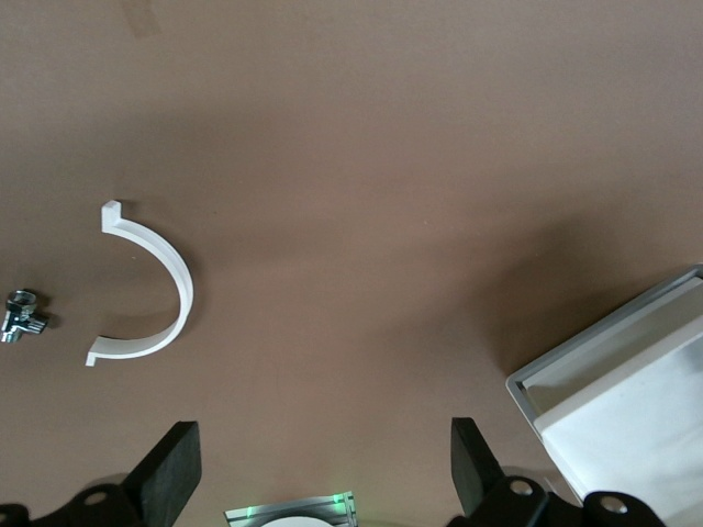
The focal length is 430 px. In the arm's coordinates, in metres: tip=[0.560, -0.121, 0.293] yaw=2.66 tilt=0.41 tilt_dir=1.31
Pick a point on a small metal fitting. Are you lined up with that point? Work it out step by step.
Small metal fitting: pixel (21, 314)
Spot straight below the gripper: (315, 193)
Gap right in the picture ≈ -0.311 m
Gap up in the picture ≈ -0.109 m
Picture right, in the arm's axes = (cos(yaw), sin(yaw)) = (cos(2.66), sin(2.66)) = (-0.886, 0.463)
Picture up, in the arm's axes = (-sin(yaw), cos(yaw)) = (-0.463, -0.886)
Move = gap right * picture right + gap up * picture up = -0.311 * (-0.886, 0.463) + (-0.109) * (-0.463, -0.886) = (0.326, -0.047) m
Target = tip + move = (0.560, -0.121) + (0.326, -0.047) = (0.886, -0.168) m
Length of the move = sqrt(0.326^2 + (-0.047)^2) = 0.329 m
Lined up (within 0.02 m)? 0.329 >= 0.02, so no
